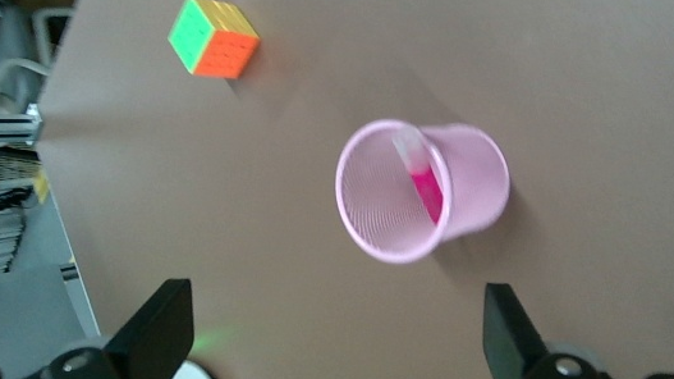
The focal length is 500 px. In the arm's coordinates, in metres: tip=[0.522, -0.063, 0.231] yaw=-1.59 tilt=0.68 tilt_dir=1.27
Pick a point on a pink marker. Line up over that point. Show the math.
Pink marker: at (426, 191)
Spot straight below the gripper: (558, 231)
Error right in the picture: about -0.069 m
Error up in the picture: about 0.030 m
Picture right, in the arm's axes = (cos(yaw), sin(yaw)) = (cos(-1.59), sin(-1.59)) = (-0.019, -1.000)
Picture up, in the arm's axes = (-sin(yaw), cos(yaw)) = (1.000, -0.019)
Move = error right * picture right + error up * picture up = -0.069 * (-0.019, -1.000) + 0.030 * (1.000, -0.019) = (0.031, 0.068) m
New position = tip + move = (0.522, -0.063) + (0.031, 0.068) = (0.553, 0.005) m
Distance to move = sqrt(0.031^2 + 0.068^2) = 0.075 m
Lined up before the move (within 0.02 m)? 0.075 >= 0.02, so no
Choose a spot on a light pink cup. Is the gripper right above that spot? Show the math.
Light pink cup: at (481, 183)
Spot straight below the gripper: (558, 231)
Error right in the picture: about -0.035 m
Error up in the picture: about 0.034 m
Picture right, in the arm's axes = (cos(yaw), sin(yaw)) = (cos(-1.59), sin(-1.59)) = (-0.019, -1.000)
Picture up, in the arm's axes = (-sin(yaw), cos(yaw)) = (1.000, -0.019)
Move = error right * picture right + error up * picture up = -0.035 * (-0.019, -1.000) + 0.034 * (1.000, -0.019) = (0.035, 0.034) m
New position = tip + move = (0.522, -0.063) + (0.035, 0.034) = (0.557, -0.029) m
Distance to move = sqrt(0.035^2 + 0.034^2) = 0.049 m
Lined up (within 0.02 m)? 0.049 >= 0.02, so no
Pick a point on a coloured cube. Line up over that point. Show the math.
Coloured cube: at (211, 39)
Spot straight below the gripper: (558, 231)
Error right in the picture: about -0.311 m
Error up in the picture: about 0.179 m
Picture right, in the arm's axes = (cos(yaw), sin(yaw)) = (cos(-1.59), sin(-1.59)) = (-0.019, -1.000)
Picture up, in the arm's axes = (-sin(yaw), cos(yaw)) = (1.000, -0.019)
Move = error right * picture right + error up * picture up = -0.311 * (-0.019, -1.000) + 0.179 * (1.000, -0.019) = (0.185, 0.308) m
New position = tip + move = (0.522, -0.063) + (0.185, 0.308) = (0.707, 0.245) m
Distance to move = sqrt(0.185^2 + 0.308^2) = 0.359 m
Lined up before the move (within 0.02 m)? 0.359 >= 0.02, so no
